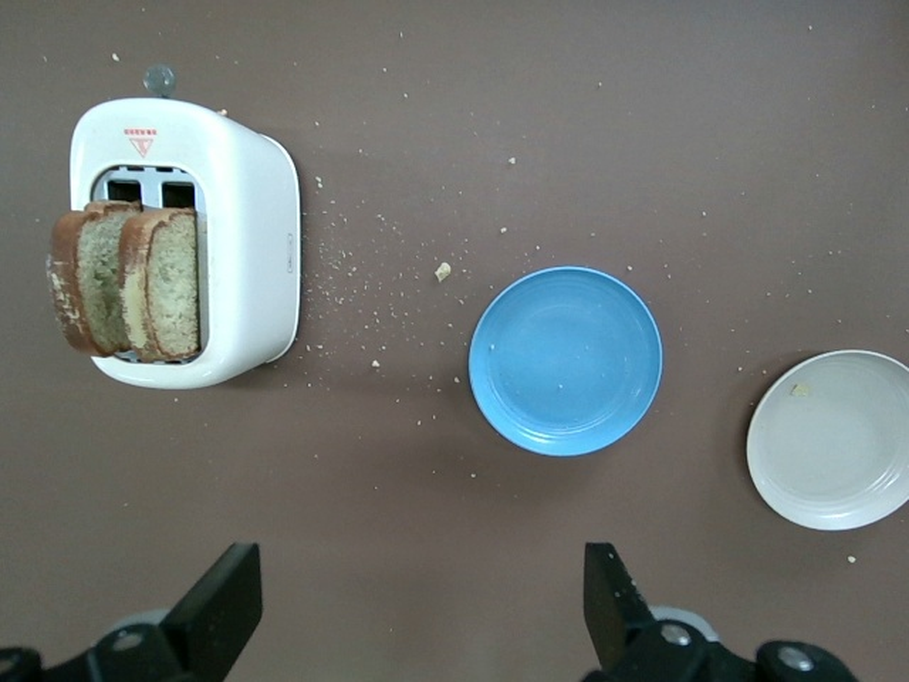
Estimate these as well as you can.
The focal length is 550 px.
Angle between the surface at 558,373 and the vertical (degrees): 90
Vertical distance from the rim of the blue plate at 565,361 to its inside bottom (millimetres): 18
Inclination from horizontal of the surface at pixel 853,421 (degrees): 3
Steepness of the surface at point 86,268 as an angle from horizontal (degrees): 88
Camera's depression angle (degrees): 81
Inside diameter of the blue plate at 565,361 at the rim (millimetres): 185
